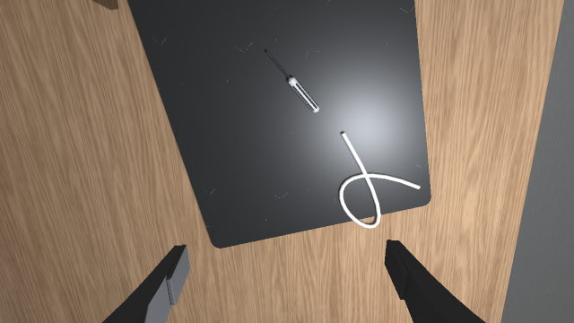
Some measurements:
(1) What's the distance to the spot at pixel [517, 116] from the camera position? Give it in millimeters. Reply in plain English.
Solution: Roughly 464 millimeters.
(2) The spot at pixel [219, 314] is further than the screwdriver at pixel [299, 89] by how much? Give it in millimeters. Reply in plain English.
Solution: It's 133 millimeters deeper.
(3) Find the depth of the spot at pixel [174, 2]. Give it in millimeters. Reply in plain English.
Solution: About 403 millimeters from the camera.
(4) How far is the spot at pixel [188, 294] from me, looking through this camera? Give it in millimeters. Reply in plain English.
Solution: Roughly 549 millimeters.
